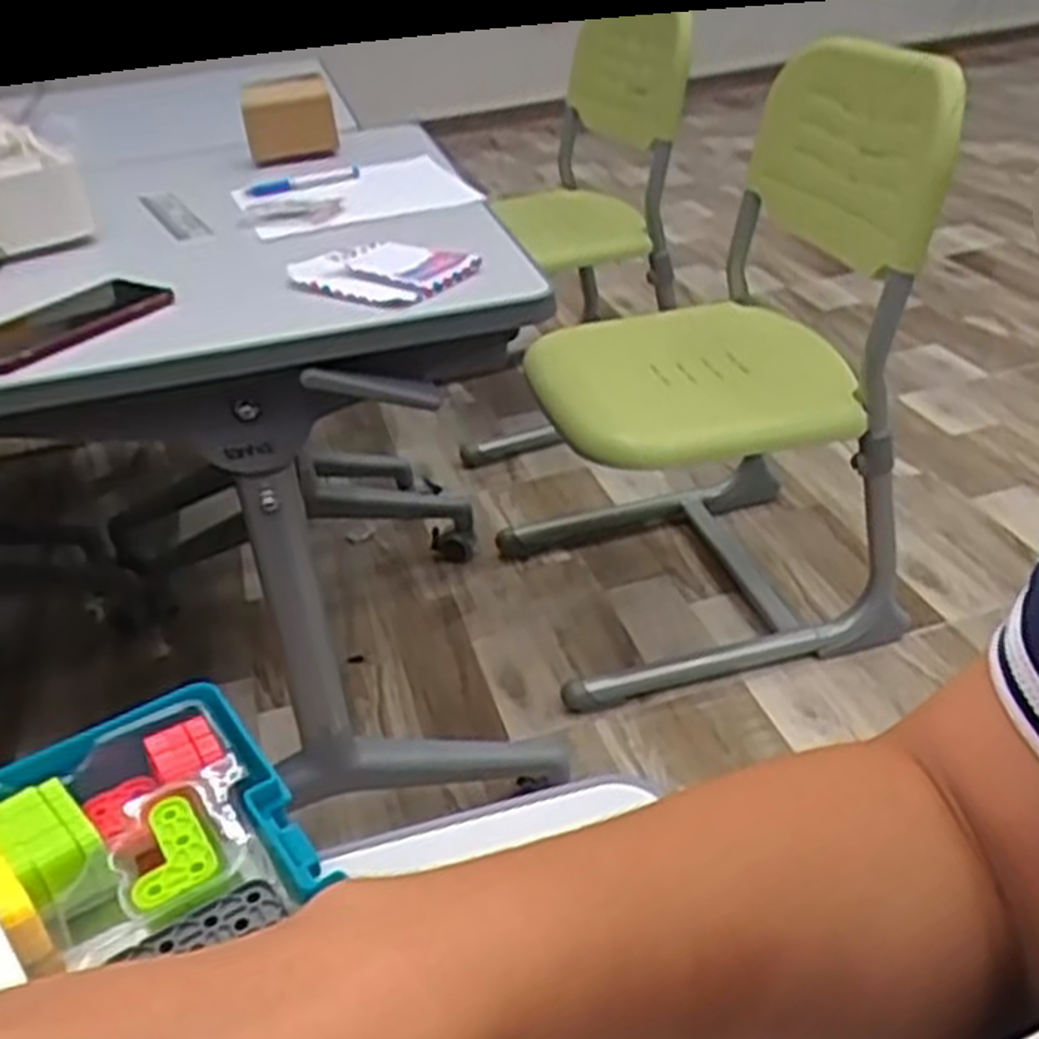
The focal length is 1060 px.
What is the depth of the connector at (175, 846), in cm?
31.1
